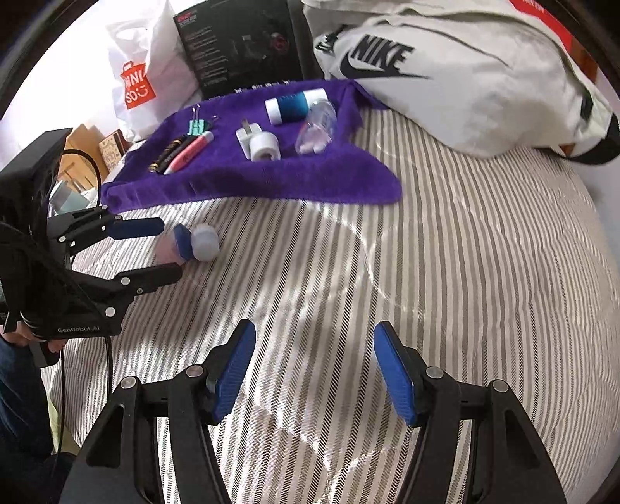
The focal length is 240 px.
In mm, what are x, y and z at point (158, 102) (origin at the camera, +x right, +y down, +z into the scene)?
(-302, -311, 305)

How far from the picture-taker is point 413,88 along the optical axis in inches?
7.37

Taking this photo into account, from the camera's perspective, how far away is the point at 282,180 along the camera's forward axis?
18.3 centimetres

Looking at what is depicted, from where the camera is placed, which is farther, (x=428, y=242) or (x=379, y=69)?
(x=379, y=69)

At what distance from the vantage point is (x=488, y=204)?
0.17m

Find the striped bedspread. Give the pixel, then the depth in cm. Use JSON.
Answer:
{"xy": [446, 271], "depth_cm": 14.9}

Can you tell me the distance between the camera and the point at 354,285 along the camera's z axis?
15.6cm

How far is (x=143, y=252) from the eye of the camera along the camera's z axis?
0.21m

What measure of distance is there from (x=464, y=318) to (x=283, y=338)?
0.12 meters

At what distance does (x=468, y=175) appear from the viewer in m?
0.19

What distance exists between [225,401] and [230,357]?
0.02m

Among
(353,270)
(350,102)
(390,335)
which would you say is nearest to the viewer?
(390,335)

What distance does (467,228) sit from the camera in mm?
162

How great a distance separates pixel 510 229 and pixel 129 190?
1.369 feet

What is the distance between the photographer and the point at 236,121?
29.9 cm

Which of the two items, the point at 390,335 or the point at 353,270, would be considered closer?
the point at 390,335

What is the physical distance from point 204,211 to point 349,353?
186 mm

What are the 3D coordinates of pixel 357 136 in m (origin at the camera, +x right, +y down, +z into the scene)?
(0.047, -0.144, 0.239)
